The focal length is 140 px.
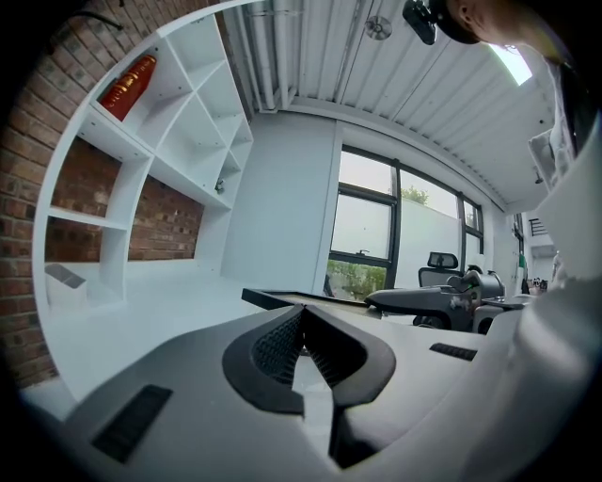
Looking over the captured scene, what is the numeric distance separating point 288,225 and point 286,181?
0.481 meters

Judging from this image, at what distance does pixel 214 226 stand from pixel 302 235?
790mm

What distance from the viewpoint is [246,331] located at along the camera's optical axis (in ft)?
0.214

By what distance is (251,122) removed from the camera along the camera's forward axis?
1.485 m

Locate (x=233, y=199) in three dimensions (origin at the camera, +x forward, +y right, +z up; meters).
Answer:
(1.036, -0.545, 0.309)

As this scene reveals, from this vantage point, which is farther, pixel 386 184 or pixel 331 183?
pixel 386 184

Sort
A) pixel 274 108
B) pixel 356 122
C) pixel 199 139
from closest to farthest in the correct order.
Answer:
pixel 199 139 → pixel 274 108 → pixel 356 122

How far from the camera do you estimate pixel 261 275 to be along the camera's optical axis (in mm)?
1318

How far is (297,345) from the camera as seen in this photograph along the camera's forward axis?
9.4cm

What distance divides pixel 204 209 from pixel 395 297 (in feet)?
4.268

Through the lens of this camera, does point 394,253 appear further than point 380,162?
No

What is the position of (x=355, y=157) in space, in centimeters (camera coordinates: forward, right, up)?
(193.4, 80.2, 123.6)

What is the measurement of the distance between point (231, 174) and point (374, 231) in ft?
5.931

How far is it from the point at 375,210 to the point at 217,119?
2036mm

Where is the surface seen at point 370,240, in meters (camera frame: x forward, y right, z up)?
(1.807, 0.908, -0.032)

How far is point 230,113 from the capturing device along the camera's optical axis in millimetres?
768

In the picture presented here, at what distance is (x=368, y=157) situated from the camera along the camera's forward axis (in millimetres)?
1933

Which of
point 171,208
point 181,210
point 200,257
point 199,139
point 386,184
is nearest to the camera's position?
point 199,139

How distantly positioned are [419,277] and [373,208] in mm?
1061

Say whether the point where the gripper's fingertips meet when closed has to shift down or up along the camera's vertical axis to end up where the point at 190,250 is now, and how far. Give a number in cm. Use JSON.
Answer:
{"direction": "down", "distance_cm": 5.4}

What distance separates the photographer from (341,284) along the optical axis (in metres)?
1.763

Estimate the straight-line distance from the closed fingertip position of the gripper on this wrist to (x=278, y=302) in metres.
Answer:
0.040

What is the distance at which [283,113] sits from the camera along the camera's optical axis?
5.057 feet

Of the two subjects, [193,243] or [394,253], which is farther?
[394,253]

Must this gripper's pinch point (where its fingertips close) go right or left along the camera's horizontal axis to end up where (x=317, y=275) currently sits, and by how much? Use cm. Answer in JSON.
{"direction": "right", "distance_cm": 13.7}

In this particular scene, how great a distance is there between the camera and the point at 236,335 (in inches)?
2.39

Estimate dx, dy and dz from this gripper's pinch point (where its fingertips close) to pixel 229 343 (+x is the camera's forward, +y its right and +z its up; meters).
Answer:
(-0.056, -0.043, 0.003)
